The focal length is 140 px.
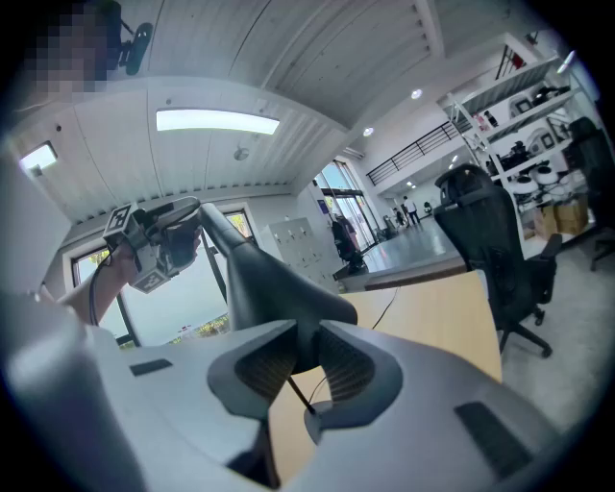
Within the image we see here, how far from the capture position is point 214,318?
6.544 feet

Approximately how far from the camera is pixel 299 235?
2578 mm

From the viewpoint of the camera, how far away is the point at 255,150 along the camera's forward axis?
184.8 cm

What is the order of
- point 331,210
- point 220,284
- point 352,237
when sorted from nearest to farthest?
1. point 220,284
2. point 352,237
3. point 331,210

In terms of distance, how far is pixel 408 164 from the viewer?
4322 mm

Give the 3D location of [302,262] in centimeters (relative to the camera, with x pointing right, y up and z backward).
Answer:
(-12.2, -22.2, -242.9)

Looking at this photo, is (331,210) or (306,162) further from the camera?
(331,210)

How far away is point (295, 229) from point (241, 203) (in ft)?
3.915

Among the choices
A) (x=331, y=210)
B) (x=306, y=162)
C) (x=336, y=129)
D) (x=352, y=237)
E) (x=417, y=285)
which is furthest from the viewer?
(x=331, y=210)

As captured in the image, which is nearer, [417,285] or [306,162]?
[417,285]

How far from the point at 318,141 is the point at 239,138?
1367mm

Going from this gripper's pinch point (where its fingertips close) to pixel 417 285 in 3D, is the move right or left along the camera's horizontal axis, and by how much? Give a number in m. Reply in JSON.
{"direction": "right", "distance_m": 0.527}

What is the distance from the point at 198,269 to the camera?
2.079 metres

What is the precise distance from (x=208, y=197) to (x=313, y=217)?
237.1 centimetres

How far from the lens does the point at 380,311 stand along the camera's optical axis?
55.7 cm

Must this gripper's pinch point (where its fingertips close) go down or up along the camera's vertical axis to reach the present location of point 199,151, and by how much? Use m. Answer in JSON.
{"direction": "up", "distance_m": 1.299}

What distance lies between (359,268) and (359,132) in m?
2.730

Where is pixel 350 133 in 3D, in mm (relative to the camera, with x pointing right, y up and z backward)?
(657, 1882, -1918)

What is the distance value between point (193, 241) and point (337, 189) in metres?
5.078

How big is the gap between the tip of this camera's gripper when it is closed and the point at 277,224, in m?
2.383

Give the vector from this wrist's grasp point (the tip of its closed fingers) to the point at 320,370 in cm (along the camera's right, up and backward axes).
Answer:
(4.1, -32.4, -26.8)

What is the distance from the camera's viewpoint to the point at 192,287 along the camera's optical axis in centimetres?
193.8

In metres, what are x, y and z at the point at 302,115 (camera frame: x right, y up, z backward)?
(-0.098, 1.827, -1.556)

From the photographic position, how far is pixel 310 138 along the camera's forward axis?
2080mm

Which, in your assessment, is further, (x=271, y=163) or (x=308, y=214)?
(x=308, y=214)

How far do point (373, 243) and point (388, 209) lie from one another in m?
1.705

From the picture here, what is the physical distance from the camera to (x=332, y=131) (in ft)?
6.631
